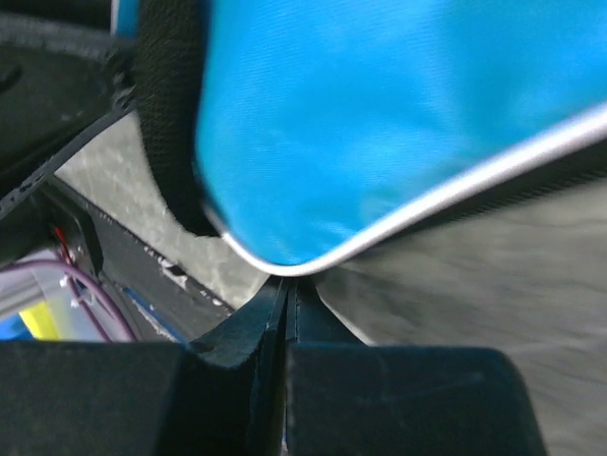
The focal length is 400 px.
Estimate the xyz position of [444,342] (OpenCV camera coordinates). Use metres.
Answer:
(0.041, 0.033, 0.116)

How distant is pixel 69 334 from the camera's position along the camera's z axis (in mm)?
613

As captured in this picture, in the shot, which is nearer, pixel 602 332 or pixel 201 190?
pixel 602 332

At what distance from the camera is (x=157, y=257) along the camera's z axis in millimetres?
247

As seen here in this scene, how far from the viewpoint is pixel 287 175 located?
9.4cm

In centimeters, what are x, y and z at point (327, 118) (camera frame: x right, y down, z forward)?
(0.5, -2.3, 8.2)

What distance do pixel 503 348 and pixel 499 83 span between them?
0.07 metres

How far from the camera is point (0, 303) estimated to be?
0.60 meters

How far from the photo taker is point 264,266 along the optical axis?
12.0cm

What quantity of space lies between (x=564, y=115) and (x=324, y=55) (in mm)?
43

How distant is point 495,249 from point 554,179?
0.02 meters

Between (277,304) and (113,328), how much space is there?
0.35 metres

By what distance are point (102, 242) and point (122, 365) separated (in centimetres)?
32.1

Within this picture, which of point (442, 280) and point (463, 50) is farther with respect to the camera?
point (442, 280)

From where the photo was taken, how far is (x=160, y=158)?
0.10m

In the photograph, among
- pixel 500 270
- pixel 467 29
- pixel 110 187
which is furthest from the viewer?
pixel 110 187

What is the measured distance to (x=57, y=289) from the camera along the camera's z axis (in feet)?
1.76

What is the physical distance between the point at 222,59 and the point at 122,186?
18.5 cm

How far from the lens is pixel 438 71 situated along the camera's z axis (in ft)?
0.23

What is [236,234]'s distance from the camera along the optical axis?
4.68 inches

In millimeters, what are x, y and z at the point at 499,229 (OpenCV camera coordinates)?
(45, 0, 92)

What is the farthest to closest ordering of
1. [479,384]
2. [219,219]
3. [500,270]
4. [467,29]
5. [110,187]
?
[110,187], [219,219], [500,270], [467,29], [479,384]

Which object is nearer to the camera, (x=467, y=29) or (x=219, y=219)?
(x=467, y=29)
